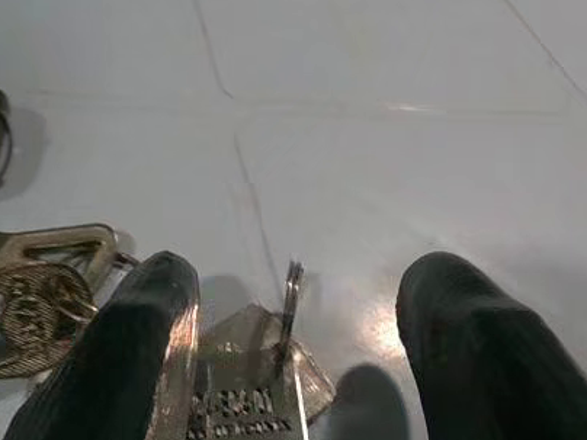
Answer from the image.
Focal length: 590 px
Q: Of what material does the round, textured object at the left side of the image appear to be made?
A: The round, textured object appears to be made of metal.
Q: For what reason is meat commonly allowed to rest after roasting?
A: Resting allows the meat to retain more of its juices when it is carved.
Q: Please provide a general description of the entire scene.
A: Two dark gripper fingers extend from the bottom of the image over a pale, glossy surface marked with thin lines. Between them is a shiny metallic item with raised lettering, and a round, textured metallic piece lies beside a brass-coloured frame on the left.
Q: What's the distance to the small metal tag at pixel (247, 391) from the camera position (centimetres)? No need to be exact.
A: 10cm.
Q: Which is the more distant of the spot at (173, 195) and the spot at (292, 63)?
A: The spot at (292, 63).
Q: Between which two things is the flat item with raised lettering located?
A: Between the two dark gripper fingers.
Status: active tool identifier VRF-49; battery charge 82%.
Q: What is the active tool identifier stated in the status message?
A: VRF-49
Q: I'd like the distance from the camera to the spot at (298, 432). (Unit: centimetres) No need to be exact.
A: 10cm.
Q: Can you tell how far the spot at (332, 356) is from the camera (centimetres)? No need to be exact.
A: 11cm.
